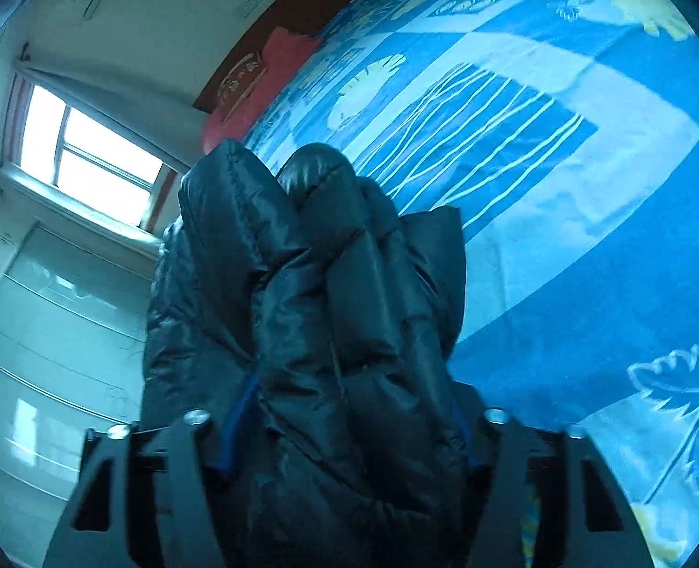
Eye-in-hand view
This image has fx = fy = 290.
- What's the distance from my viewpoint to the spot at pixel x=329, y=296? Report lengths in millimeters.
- 102 millimeters
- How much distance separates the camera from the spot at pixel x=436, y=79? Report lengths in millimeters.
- 188 millimeters
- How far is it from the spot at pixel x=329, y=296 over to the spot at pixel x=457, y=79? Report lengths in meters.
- 0.195 meters
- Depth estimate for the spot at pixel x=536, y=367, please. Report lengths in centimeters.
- 8.2 centimeters
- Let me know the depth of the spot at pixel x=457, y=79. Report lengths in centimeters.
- 16.8 centimeters
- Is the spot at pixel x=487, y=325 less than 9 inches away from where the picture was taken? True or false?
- True
